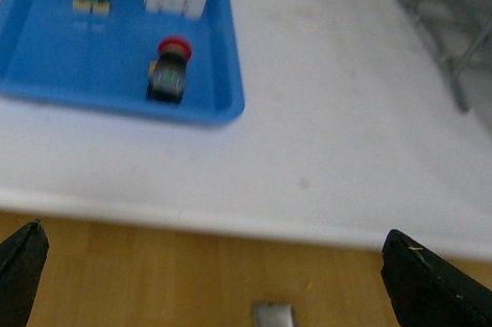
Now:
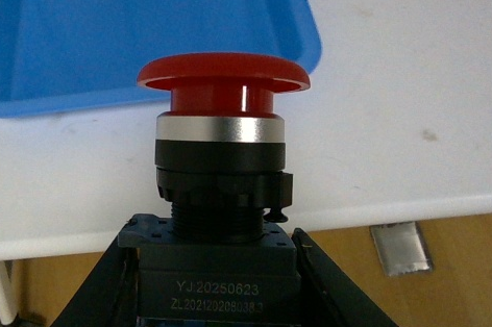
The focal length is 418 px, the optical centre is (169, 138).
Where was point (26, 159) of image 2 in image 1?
[4, 129]
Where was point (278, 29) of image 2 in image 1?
[216, 89]
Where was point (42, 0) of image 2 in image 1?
[43, 21]
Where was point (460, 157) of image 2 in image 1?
[322, 201]
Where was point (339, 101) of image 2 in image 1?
[248, 146]
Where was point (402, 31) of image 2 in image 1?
[299, 114]
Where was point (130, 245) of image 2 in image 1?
on the gripper
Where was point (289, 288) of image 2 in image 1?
on the gripper
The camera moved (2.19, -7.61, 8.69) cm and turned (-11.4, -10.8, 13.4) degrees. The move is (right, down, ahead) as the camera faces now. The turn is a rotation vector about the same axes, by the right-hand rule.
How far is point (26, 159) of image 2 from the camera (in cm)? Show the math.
In image 1: (4, 129)
Lens distortion: small
With the camera's turn undone = (4, 129) rotated by (11.4, 10.8, -13.4) degrees = (80, 76)
Disparity in y = 76 - 159 = -83 px
Pixels from centre = 76 - 138 = -62 px
Depth = (focal length · move down - pixels from centre · move ahead) / disparity = (418 · (-7.61) - (-62) · 8.69) / (-83) = (-3180.98 - (-538.78)) / (-83) = -2642.2 / (-83) = 31.8 cm
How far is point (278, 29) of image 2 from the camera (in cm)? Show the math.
In image 1: (216, 89)
Lens distortion: small
With the camera's turn undone = (216, 89) rotated by (11.4, 10.8, -13.4) degrees = (278, -22)
Disparity in y = -22 - 29 = -51 px
Pixels from centre = -22 - 138 = -160 px
Depth = (focal length · move down - pixels from centre · move ahead) / disparity = (418 · (-7.61) - (-160) · 8.69) / (-51) = (-3180.98 - (-1390.4)) / (-51) = -1790.58 / (-51) = 35.1 cm
